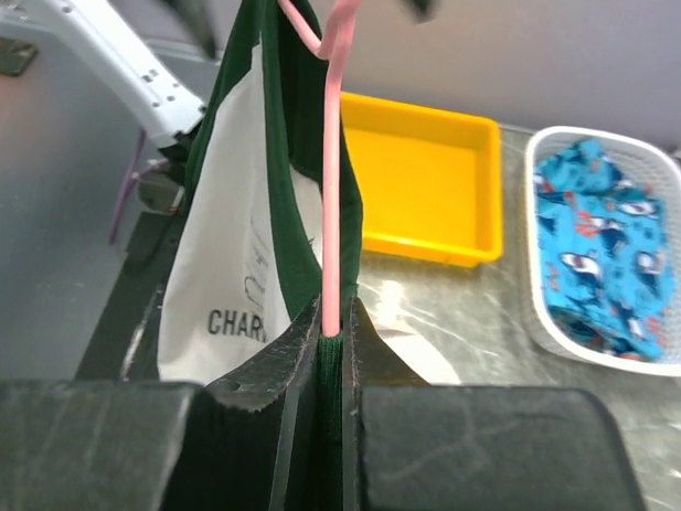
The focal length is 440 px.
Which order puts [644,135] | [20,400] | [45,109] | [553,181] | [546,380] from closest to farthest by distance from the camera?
[20,400]
[546,380]
[553,181]
[45,109]
[644,135]

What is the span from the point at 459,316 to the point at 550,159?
284mm

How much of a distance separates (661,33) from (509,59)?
20.6 cm

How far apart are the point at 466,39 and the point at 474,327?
1.451ft

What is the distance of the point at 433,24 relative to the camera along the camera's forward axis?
0.65 m

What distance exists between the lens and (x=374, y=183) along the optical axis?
0.67m

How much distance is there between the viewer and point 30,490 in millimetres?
30

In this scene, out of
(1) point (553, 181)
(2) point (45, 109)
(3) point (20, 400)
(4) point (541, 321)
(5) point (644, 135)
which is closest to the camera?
(3) point (20, 400)

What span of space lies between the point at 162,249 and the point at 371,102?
1.239ft

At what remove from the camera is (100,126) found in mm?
683

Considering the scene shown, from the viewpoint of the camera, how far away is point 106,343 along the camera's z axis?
1.765 feet

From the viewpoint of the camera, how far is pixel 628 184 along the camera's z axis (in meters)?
0.63

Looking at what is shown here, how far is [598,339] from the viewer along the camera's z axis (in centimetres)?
54.7

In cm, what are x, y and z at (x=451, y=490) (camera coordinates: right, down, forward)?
(0.7, 1.6, 2.9)

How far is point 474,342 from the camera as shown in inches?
22.64

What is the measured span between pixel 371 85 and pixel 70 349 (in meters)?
0.62

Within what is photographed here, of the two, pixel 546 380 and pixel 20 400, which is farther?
pixel 546 380

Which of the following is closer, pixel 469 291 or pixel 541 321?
pixel 541 321

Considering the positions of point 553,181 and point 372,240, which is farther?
point 553,181

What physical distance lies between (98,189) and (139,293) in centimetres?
18.3

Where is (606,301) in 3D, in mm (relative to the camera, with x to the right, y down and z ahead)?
(341, 59, 544)

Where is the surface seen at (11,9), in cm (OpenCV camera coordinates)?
(-58.6, -43.9, 78.0)

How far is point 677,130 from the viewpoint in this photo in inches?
29.15
